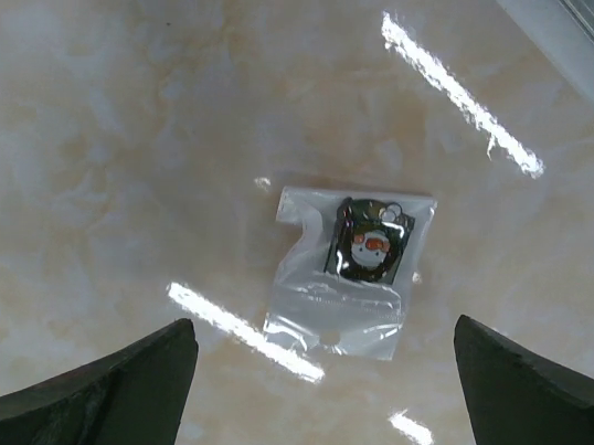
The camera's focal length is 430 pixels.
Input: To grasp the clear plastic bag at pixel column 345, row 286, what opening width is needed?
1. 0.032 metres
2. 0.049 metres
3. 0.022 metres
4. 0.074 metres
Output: 2.
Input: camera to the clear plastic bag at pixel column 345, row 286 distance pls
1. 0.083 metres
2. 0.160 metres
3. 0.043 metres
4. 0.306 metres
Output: 2.
